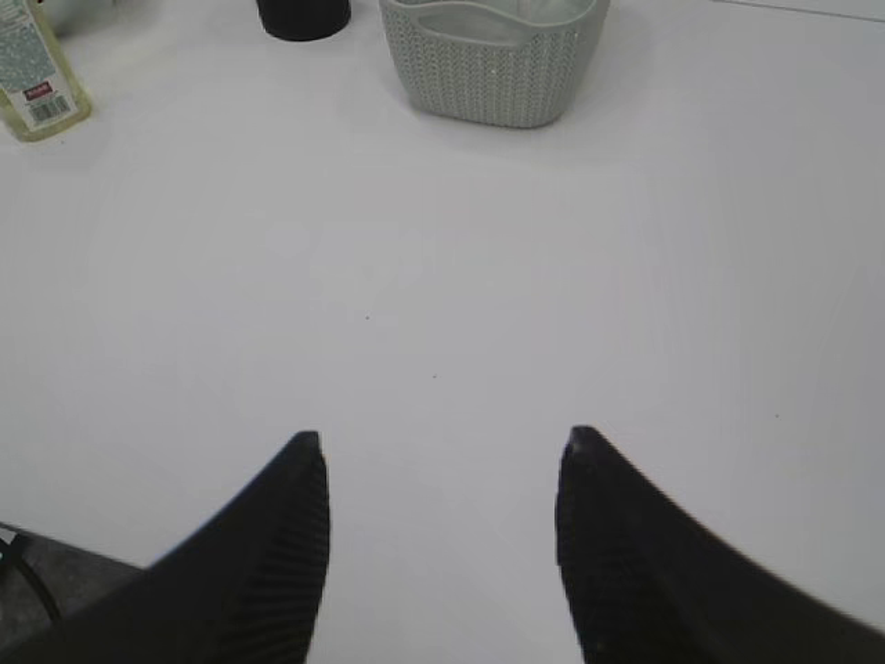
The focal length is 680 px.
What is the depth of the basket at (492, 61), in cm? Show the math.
True span ≈ 13.5 cm
Opposite edges: (394, 64), (588, 64)
Span in the image = 588 - 394 = 194 px
Distance from the camera = focal length × true span / span in the image = 680 × 13.5 / 194 = 47.3 cm
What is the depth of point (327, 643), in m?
0.30
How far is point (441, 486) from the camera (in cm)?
34.4
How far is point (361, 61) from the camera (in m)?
0.56
